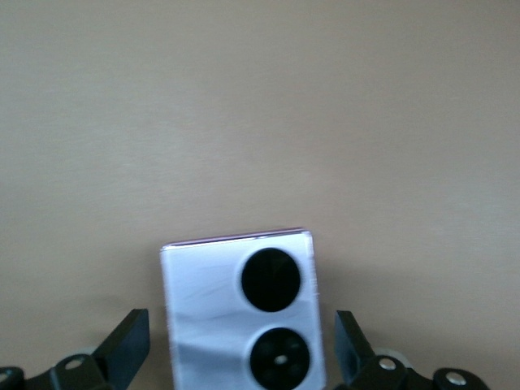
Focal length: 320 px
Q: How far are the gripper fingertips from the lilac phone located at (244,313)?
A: 11 millimetres.
